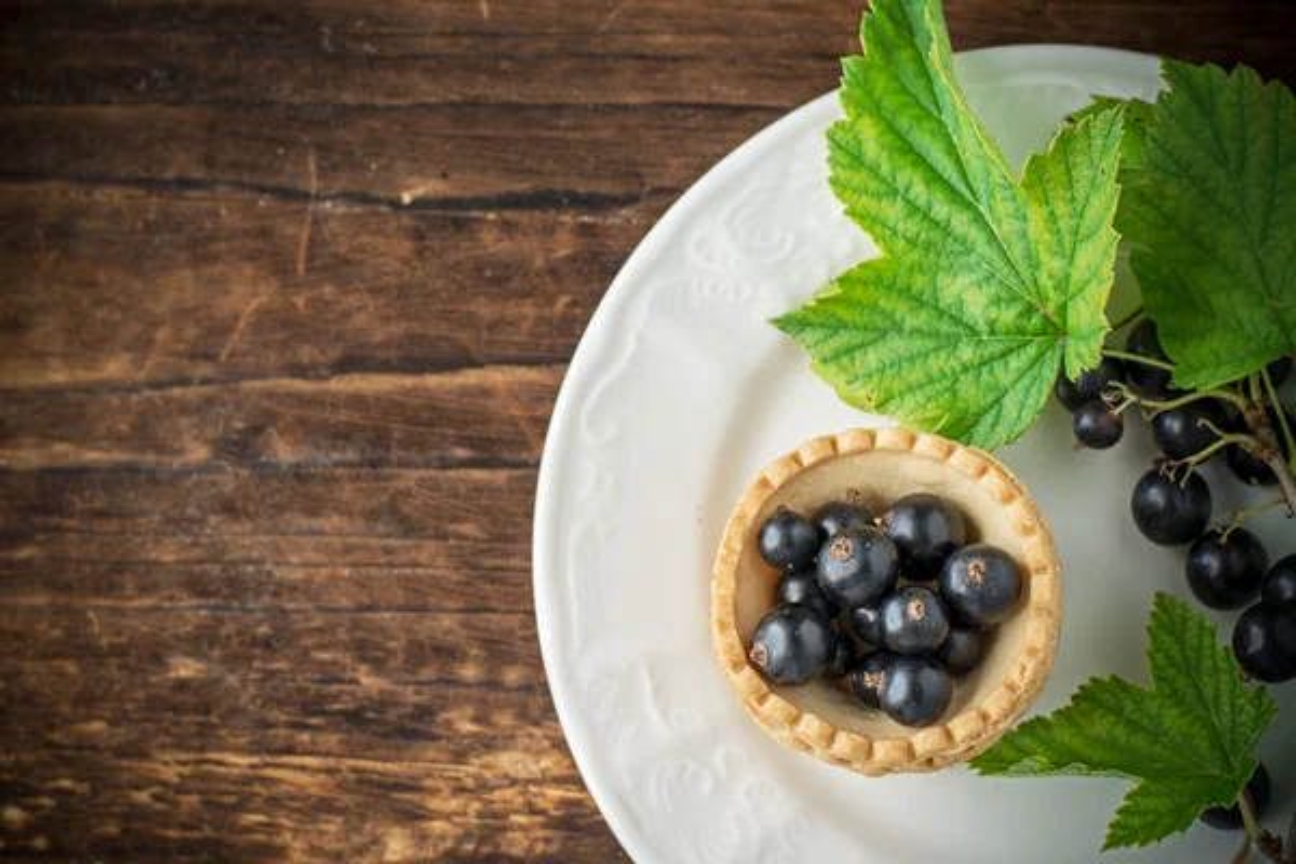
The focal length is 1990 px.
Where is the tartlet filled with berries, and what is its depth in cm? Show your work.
Pixel: (888, 599)
Edge pixels: (716, 573), (1057, 625)
Size in the image = √((1057 − 716)² + (625 − 573)²) = 345 px
Physical size ≈ 5.0 cm
Depth = focal length × physical size ÷ size in the image = 1990 × 5.0 ÷ 345 = 28.8 cm
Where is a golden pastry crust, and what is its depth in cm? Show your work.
Pixel: (880, 487)
Edge pixels: (875, 430), (906, 772)
Size in the image = √((906 − 875)² + (772 − 430)²) = 343 px
Physical size ≈ 5.0 cm
Depth = focal length × physical size ÷ size in the image = 1990 × 5.0 ÷ 343 = 29.0 cm
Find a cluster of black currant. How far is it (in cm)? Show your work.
Pixel: (1189, 493)
Edge pixels: (1128, 338), (1292, 675)
Size in the image = √((1292 − 1128)² + (675 − 338)²) = 375 px
Physical size ≈ 5.7 cm
Depth = focal length × physical size ÷ size in the image = 1990 × 5.7 ÷ 375 = 30.2 cm
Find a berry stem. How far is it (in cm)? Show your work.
Pixel: (1184, 398)
Edge pixels: (1122, 394), (1245, 398)
Size in the image = √((1245 − 1122)² + (398 − 394)²) = 123 px
Physical size ≈ 1.8 cm
Depth = focal length × physical size ÷ size in the image = 1990 × 1.8 ÷ 123 = 29.1 cm
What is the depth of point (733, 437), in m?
0.322
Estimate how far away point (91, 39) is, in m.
0.353
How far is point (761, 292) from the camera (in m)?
0.321
